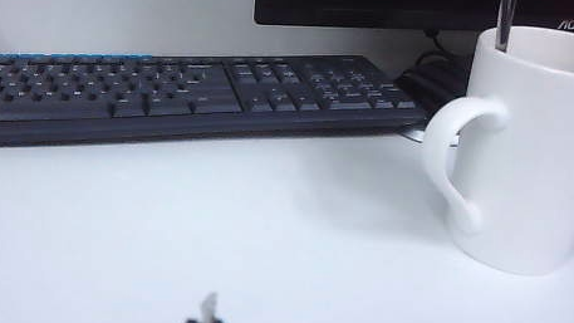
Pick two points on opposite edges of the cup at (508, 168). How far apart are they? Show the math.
Actual size: about 14.2 cm
Edges: (468, 253), (573, 32)
Size in pixels = sqrt((573 - 468)^2 + (253 - 32)^2) = 245 px
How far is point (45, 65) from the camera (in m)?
0.479
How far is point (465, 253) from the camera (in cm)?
33.8
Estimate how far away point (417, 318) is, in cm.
28.5
